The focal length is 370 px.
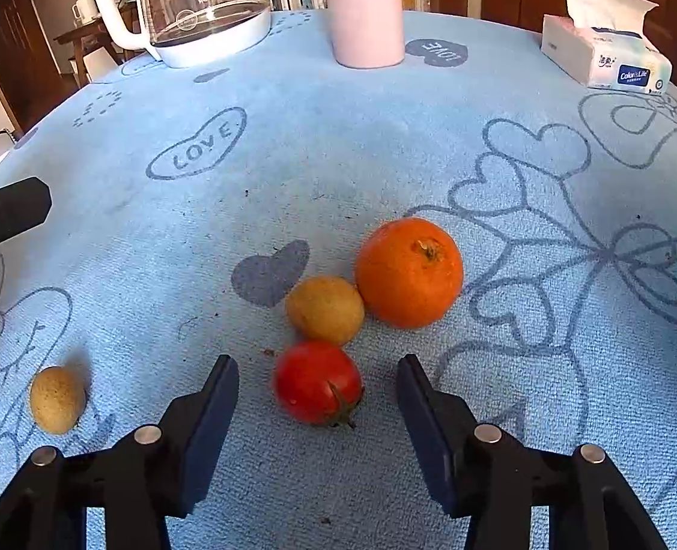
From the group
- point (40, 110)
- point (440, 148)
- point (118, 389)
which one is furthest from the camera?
point (40, 110)

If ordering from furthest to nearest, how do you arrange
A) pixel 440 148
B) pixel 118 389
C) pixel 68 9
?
1. pixel 68 9
2. pixel 440 148
3. pixel 118 389

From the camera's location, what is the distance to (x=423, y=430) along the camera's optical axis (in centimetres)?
8.7

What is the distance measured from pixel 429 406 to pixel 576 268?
10.8 cm

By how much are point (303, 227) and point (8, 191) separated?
131 millimetres

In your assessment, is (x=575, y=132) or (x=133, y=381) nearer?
(x=133, y=381)

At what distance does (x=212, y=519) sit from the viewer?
0.10m

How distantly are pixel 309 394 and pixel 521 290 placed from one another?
0.315ft

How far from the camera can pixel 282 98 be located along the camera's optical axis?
254 millimetres

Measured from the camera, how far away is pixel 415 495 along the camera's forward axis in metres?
0.10

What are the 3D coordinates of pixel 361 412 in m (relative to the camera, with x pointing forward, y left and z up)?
(0.119, -0.008, -0.047)

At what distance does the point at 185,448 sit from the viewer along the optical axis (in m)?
0.07

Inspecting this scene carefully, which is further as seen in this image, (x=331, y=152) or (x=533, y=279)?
(x=331, y=152)

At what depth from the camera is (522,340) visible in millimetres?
128

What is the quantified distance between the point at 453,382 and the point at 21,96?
4.95m

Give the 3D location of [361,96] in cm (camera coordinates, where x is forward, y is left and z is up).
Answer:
(24.5, -1.8, 12.8)

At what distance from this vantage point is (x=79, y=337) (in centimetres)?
14.4

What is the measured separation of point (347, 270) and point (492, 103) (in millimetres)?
177

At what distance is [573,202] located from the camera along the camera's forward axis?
0.17 metres

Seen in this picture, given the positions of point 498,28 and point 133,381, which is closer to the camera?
point 133,381

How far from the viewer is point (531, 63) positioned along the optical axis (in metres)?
0.28

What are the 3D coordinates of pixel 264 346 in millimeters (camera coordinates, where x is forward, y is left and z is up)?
(138, 28, -27)

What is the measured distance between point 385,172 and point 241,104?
0.14 metres
